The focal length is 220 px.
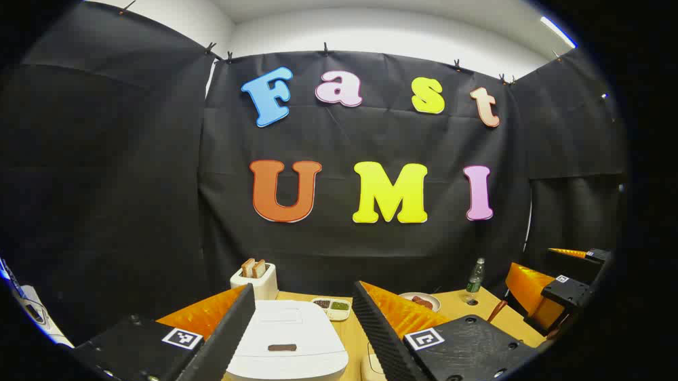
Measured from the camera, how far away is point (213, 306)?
91 mm

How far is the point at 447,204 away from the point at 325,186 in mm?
560

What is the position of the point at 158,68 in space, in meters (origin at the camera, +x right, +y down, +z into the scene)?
(-0.737, -0.606, 0.521)

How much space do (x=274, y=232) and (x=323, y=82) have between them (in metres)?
0.831

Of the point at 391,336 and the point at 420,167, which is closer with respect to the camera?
the point at 391,336

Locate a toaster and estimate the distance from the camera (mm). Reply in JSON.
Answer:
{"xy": [260, 284], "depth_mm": 567}

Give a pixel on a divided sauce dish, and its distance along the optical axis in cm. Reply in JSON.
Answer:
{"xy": [331, 307], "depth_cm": 65.8}

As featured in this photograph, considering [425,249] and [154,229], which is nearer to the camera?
[154,229]

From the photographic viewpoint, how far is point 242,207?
2.824ft

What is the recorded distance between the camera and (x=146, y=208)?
0.559 m

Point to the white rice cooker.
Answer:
[285,348]

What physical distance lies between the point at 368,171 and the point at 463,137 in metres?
0.512

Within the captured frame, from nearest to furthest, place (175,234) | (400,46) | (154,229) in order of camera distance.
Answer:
(154,229) < (175,234) < (400,46)

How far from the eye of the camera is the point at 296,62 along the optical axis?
36.52 inches

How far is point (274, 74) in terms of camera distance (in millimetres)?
908

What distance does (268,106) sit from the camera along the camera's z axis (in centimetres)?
90.5

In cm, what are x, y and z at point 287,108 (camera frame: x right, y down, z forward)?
(-22.7, -43.1, 91.5)

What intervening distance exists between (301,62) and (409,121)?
646 millimetres

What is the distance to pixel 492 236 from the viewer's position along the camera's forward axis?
0.820m

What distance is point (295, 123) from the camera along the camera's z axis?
917mm

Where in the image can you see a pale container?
(372, 371)
